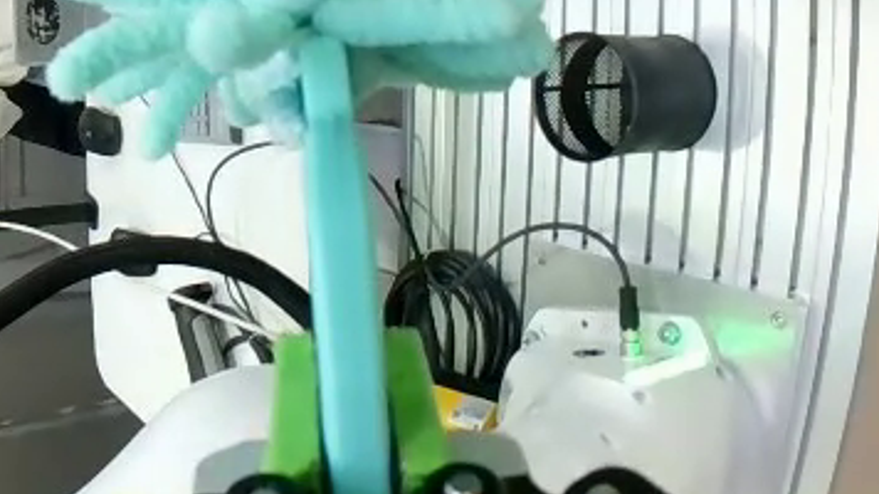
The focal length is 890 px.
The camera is fifty-four centimetres above the table.
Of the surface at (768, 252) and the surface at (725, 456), the surface at (768, 252) is lower.
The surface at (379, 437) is forty-six centimetres above the table.
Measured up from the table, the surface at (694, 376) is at five centimetres.
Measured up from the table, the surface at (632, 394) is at ten centimetres.
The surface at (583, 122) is seven centimetres above the table.
